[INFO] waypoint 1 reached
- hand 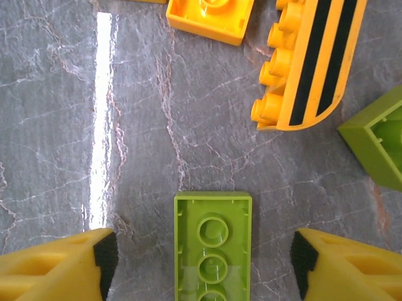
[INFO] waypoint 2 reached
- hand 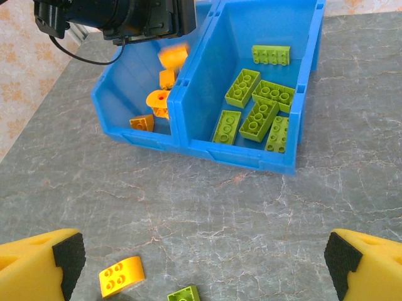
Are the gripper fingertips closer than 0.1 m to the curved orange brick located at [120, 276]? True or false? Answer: false
